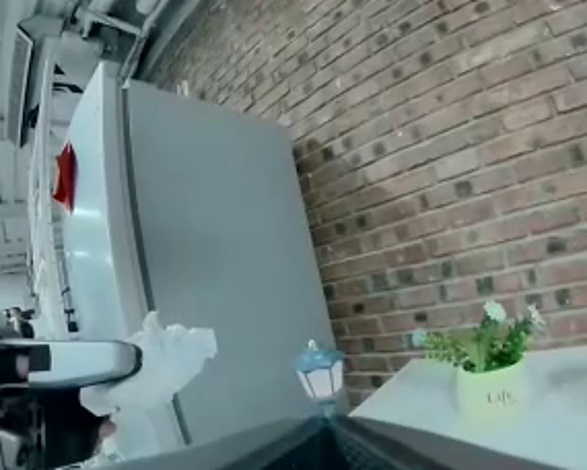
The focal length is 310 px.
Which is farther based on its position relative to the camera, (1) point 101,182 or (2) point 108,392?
(1) point 101,182

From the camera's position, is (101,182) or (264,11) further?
(264,11)

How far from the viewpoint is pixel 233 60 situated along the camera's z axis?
4.070 ft

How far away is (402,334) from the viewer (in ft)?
2.556

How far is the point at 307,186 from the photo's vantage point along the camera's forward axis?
99.0 cm

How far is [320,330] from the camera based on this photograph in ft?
2.705

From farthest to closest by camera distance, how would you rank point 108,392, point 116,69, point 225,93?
point 116,69
point 225,93
point 108,392

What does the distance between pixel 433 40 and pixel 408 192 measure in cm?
40.3

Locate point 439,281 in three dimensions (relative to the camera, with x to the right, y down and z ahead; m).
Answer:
(0.358, 0.111, 0.708)

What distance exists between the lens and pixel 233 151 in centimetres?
76.6

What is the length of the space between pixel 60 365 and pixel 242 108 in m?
1.182

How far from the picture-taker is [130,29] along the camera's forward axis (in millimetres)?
1491

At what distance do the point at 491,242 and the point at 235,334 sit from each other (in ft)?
1.965

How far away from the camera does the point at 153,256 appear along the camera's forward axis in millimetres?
544

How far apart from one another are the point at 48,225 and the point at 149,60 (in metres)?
1.455

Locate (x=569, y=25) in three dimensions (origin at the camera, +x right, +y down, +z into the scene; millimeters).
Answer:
(580, -478, 467)

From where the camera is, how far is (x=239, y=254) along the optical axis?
0.695 m

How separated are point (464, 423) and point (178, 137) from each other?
2.501 feet

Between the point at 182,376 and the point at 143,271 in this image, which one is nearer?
the point at 182,376

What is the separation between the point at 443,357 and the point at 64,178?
0.875 metres

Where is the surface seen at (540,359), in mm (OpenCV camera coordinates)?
(506, 250, 495)

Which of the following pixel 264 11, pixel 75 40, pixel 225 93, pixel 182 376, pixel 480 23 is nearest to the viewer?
pixel 182 376

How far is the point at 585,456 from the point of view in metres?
0.215
